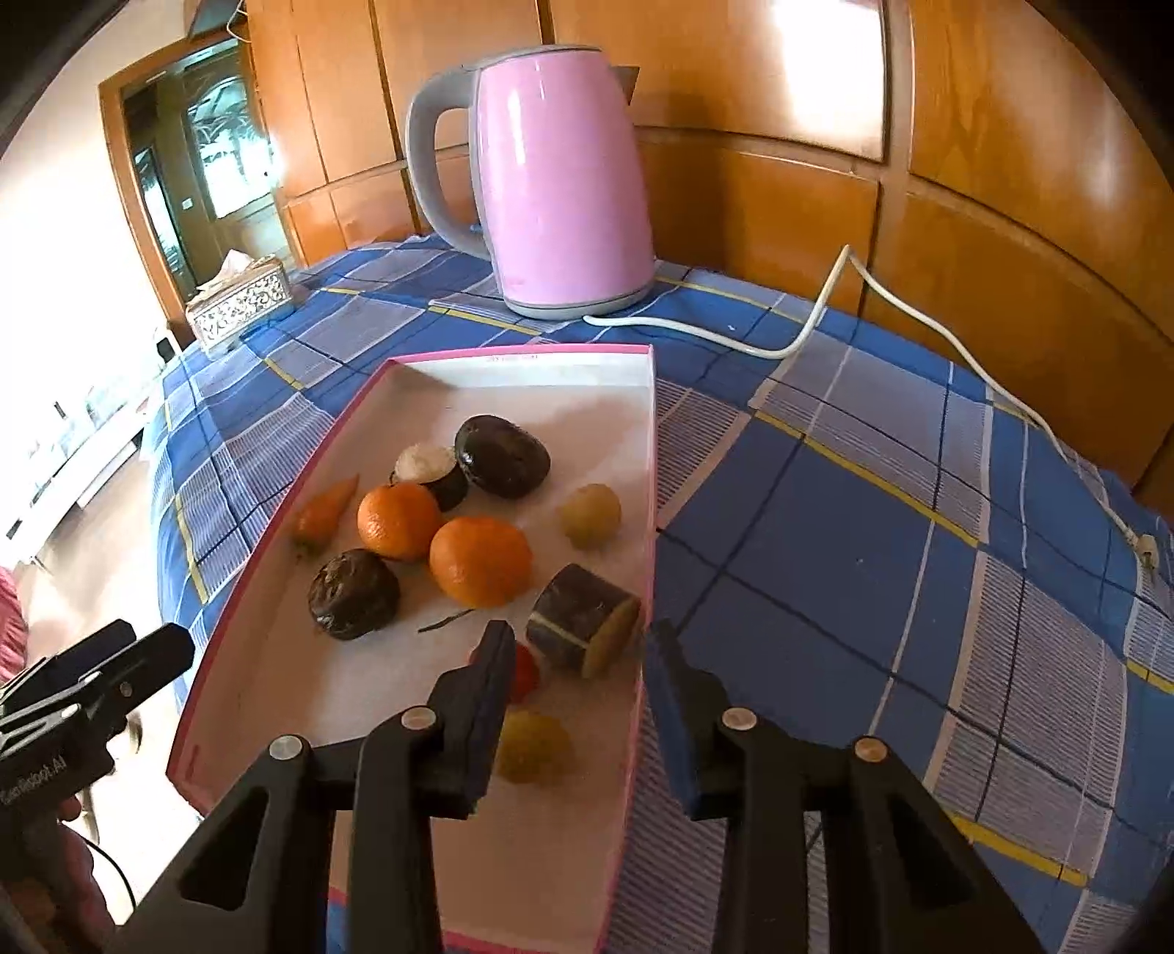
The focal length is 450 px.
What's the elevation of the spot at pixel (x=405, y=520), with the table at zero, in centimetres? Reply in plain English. It's 3.3 cm up.
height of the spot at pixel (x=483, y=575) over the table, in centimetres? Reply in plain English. Its height is 3.3 cm.
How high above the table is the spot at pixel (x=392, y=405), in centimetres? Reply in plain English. Its height is 0.0 cm.
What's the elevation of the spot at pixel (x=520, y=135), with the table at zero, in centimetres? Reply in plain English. Its height is 15.5 cm.
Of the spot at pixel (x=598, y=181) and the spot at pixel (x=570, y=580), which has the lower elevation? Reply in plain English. It's the spot at pixel (x=570, y=580).
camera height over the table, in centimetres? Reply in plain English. The camera is at 17.3 cm.
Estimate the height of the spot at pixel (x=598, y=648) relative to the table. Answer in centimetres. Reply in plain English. Its height is 3.5 cm.
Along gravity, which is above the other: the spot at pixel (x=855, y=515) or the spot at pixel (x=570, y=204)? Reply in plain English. The spot at pixel (x=570, y=204) is higher.
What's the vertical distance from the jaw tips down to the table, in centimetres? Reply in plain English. The drop is 4.9 cm.
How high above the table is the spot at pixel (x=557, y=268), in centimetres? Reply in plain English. It's 4.1 cm up.
